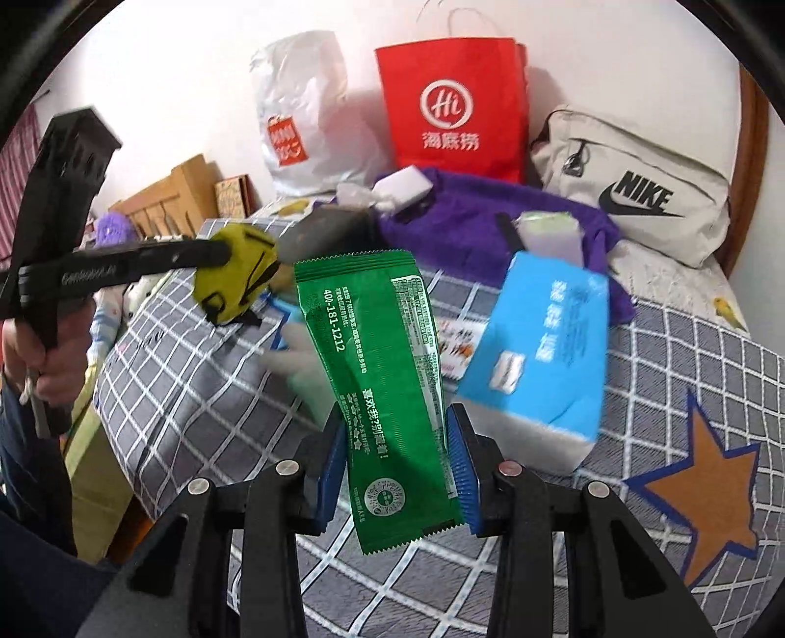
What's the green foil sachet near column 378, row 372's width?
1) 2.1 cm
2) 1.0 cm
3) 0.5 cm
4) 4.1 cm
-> 4
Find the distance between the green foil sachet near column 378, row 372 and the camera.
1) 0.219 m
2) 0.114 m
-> 2
